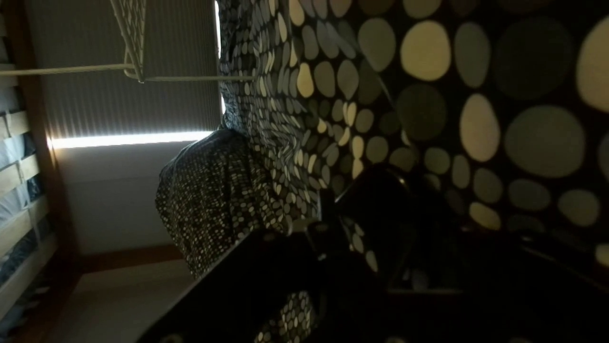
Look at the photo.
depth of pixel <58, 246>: 154 cm
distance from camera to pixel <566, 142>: 7 cm
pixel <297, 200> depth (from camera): 32 cm
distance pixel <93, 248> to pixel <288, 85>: 176 cm
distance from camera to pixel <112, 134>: 152 cm
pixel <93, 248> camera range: 165 cm
